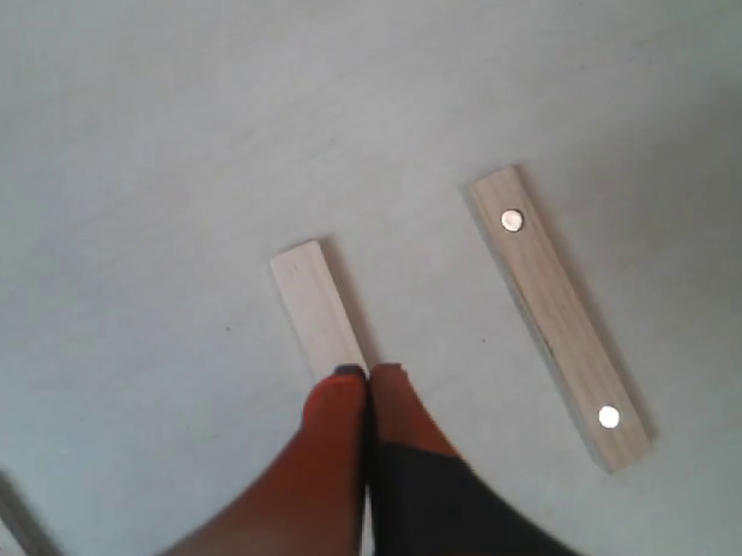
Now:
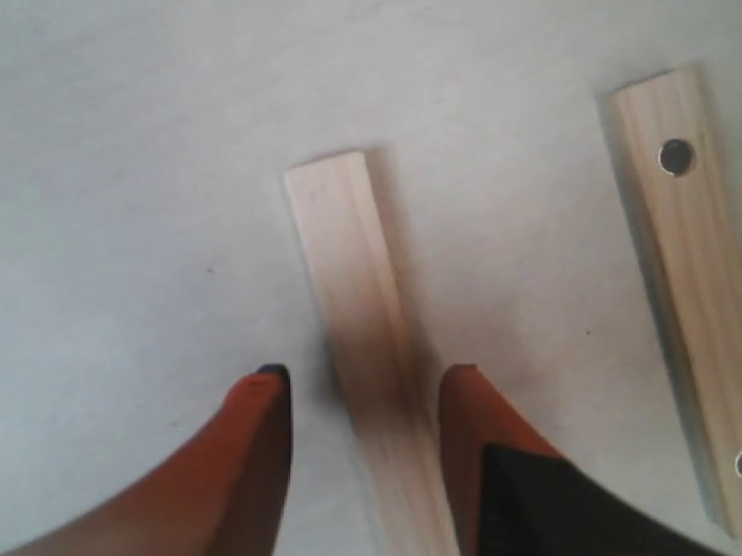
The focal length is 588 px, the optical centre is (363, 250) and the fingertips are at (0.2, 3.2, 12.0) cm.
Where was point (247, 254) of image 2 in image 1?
[250, 315]
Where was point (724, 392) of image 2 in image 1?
[579, 367]
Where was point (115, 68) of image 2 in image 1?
[152, 208]
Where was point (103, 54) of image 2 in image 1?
[143, 200]
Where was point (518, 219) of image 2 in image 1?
[423, 271]
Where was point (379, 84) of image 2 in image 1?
[322, 197]
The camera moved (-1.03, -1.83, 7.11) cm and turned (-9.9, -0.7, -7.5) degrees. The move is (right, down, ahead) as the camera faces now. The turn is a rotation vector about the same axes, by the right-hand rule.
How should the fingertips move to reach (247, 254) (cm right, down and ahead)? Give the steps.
Same point in image 1: (250, 315)
Lens distortion: small
Without the rotation = (250, 315) rotated by (9.9, 0.7, 7.5) degrees = (257, 199)
Parallax in y = 199 - 254 = -55 px
Pixels from centre = 199 - 250 = -51 px
Depth = (focal length * move down - pixels from centre * move ahead) / parallax = (588 * (-1.83) - (-51) * 7.11) / (-55) = (-1076.04 - (-362.61)) / (-55) = -713.43 / (-55) = 13.0 cm
Right of the camera = (x - centre x) * depth / focal length = (247 - 363) * 13.0 / 588 = -2.6 cm
Down from the camera = (y - centre y) * depth / focal length = (254 - 250) * 13.0 / 588 = 0.1 cm
From the fingertips = (right, down, depth) - fingertips = (-2.6, 0.1, 13.0) - (0.2, 3.2, 12.0) = (-2.8, -3.1, 1.0) cm
Is that point where the fingertips would close? no
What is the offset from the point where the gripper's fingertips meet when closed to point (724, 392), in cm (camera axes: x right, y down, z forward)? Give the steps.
Same point in image 1: (579, 367)
Lens distortion: small
Without the rotation = (579, 367) rotated by (9.9, 0.7, 7.5) degrees = (572, 291)
Parallax in x = 572 - 724 = -152 px
Pixels from centre = 572 - 363 = 209 px
Depth = (focal length * move right - pixels from centre * move ahead) / parallax = (588 * (-1.03) - 209 * 7.11) / (-152) = (-605.64 - 1485.99) / (-152) = -2091.63 / (-152) = 13.8 cm
Right of the camera = (x - centre x) * depth / focal length = (724 - 363) * 13.8 / 588 = 8.5 cm
Down from the camera = (y - centre y) * depth / focal length = (392 - 250) * 13.8 / 588 = 3.3 cm
From the fingertips = (right, down, depth) - fingertips = (8.5, 3.3, 13.8) - (0.2, 3.2, 12.0) = (8.3, 0.1, 1.8) cm
Is that point where the fingertips would close? no
